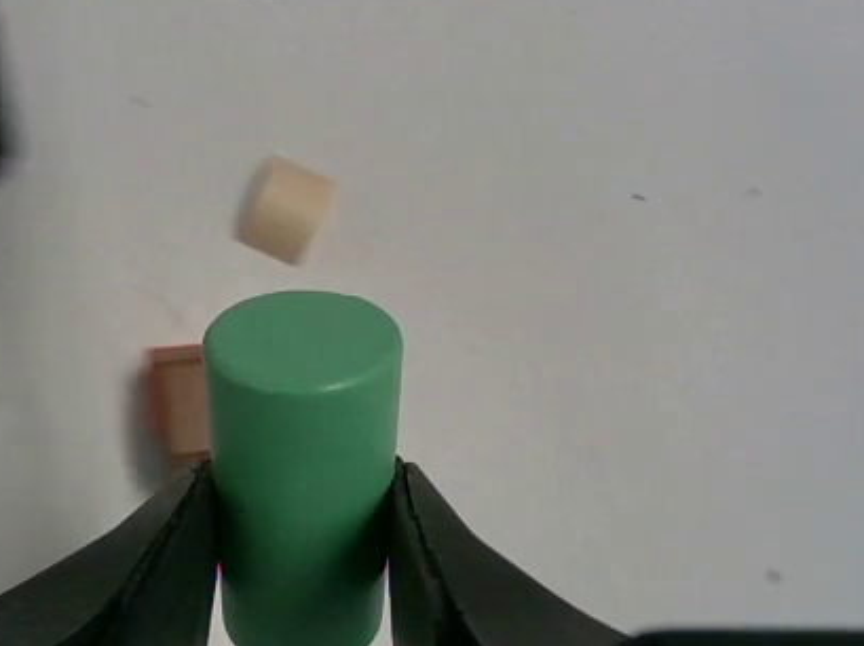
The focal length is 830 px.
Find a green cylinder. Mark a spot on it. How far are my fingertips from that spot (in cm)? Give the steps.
Where the fingertips would meet: at (305, 482), depth: about 14.9 cm
Green cylinder: at (301, 362), depth: about 11.6 cm
Ahead = object depth - fingertip depth = 11.6 - 14.9 = -3.3 cm
Right of the fingertips: about 0.1 cm
Down from the fingertips: about -2.1 cm
Total distance = sqrt(ahead^2 + right^2 + down^2) = sqrt((-3.3)^2 + 0.1^2 + (-2.1)^2) = 3.9 cm
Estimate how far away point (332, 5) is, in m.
0.41
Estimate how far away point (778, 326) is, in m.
0.44
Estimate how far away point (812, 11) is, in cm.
50.0
